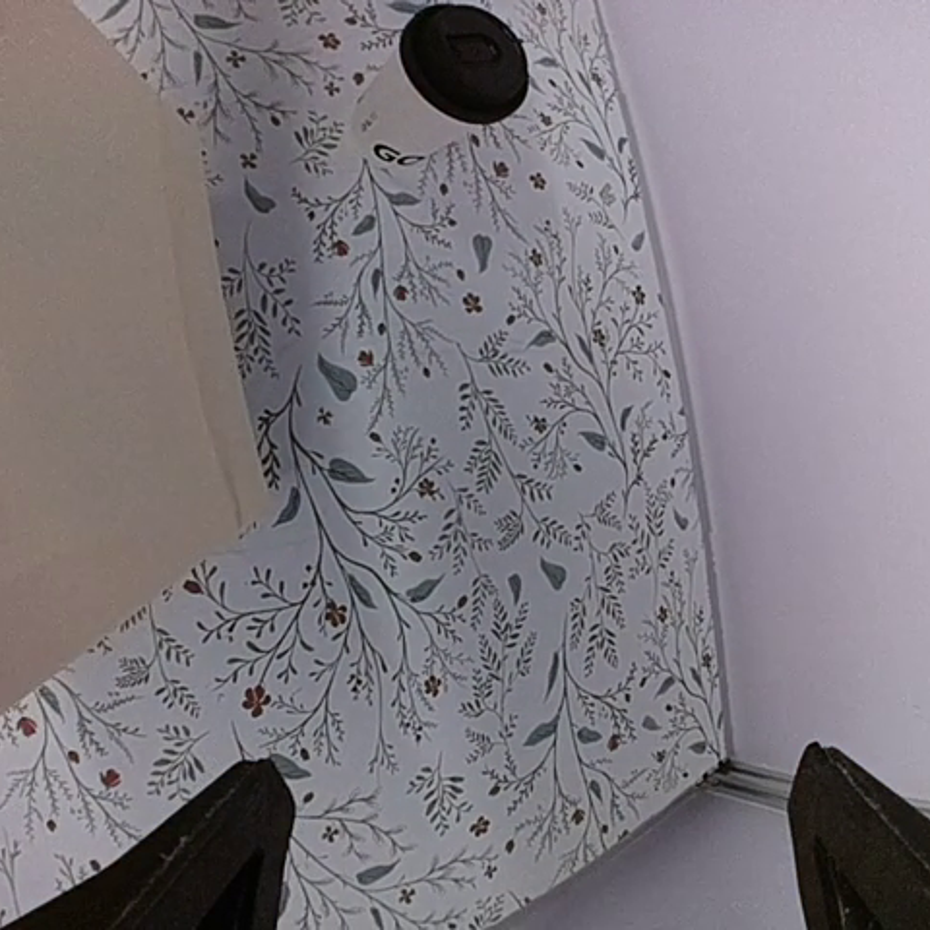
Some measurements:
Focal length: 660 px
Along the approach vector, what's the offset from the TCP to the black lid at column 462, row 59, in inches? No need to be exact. 14 inches
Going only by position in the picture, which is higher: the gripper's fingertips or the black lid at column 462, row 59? the black lid at column 462, row 59
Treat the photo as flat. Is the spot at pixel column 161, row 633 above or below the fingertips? above
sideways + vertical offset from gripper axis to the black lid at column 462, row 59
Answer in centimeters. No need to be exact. 4 centimeters to the left, 16 centimeters up
